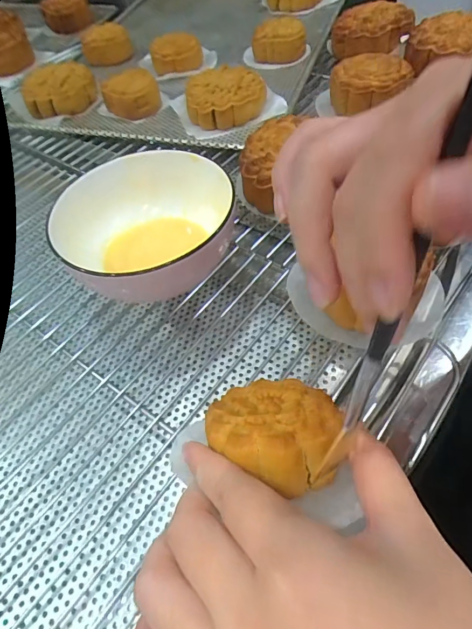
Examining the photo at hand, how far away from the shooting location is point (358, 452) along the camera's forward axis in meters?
0.173

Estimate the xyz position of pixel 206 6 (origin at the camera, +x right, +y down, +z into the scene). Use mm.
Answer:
(-47, -480, 668)

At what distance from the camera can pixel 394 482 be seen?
16.3 cm

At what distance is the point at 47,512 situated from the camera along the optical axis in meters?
0.245

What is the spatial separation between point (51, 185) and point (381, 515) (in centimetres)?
39.7

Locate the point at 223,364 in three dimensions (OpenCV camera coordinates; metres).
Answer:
(-0.009, 0.034, 0.289)

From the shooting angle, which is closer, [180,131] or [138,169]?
[138,169]

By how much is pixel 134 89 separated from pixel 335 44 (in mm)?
231

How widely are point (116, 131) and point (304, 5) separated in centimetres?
33.8

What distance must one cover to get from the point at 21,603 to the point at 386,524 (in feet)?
0.626

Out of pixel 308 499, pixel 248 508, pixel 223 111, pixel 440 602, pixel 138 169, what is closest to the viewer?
pixel 440 602

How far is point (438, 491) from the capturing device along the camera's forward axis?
31.1cm

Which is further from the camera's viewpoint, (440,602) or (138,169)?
(138,169)

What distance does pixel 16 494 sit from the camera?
254 millimetres

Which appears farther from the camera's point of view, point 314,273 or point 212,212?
point 212,212

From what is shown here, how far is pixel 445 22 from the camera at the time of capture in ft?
1.368

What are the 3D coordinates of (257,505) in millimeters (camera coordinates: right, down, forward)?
(7, 63, 140)

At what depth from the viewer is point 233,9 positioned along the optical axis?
2.150 feet

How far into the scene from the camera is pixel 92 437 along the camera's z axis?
10.64 inches

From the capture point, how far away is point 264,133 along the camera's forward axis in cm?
33.9

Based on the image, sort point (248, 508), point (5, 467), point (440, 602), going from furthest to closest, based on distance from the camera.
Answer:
point (5, 467), point (248, 508), point (440, 602)

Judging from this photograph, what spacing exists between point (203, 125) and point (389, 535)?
0.393 m

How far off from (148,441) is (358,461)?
0.451 ft
